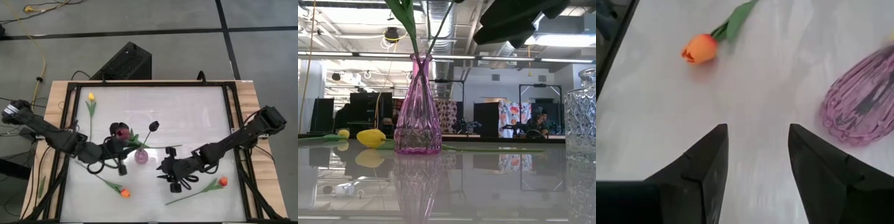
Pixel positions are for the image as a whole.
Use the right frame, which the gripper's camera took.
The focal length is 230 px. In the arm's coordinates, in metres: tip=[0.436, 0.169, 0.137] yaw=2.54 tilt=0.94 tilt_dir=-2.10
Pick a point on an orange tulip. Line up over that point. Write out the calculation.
Orange tulip: at (700, 48)
Where the gripper would land: (762, 191)
Error right in the image ≈ -0.063 m
Error up in the image ≈ 0.148 m
Image right, in the arm's axes = (cos(yaw), sin(yaw)) = (cos(2.54), sin(2.54)) = (-0.824, 0.566)
Image up, in the arm's axes = (-sin(yaw), cos(yaw)) = (-0.566, -0.824)
Move = error right · image right + error up · image up = -0.063 · (-0.824, 0.566) + 0.148 · (-0.566, -0.824) = (-0.032, -0.158) m
Target = tip + move = (0.436, 0.169) + (-0.032, -0.158) = (0.404, 0.011) m
Distance to move = √((-0.032)² + (-0.158)²) = 0.161 m
Lined up already (within 0.02 m)? 0.161 ≥ 0.02, so no
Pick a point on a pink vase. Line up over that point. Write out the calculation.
Pink vase: at (878, 94)
Where the gripper would land: (762, 191)
Error right in the image ≈ 0.098 m
Error up in the image ≈ 0.059 m
Image right, in the arm's axes = (cos(yaw), sin(yaw)) = (cos(2.54), sin(2.54)) = (-0.824, 0.566)
Image up, in the arm's axes = (-sin(yaw), cos(yaw)) = (-0.566, -0.824)
Move = error right · image right + error up · image up = 0.098 · (-0.824, 0.566) + 0.059 · (-0.566, -0.824) = (-0.114, 0.007) m
Target = tip + move = (0.436, 0.169) + (-0.114, 0.007) = (0.322, 0.176) m
Distance to move = √((-0.114)² + 0.007²) = 0.114 m
Lined up already (within 0.02 m)? 0.114 ≥ 0.02, so no
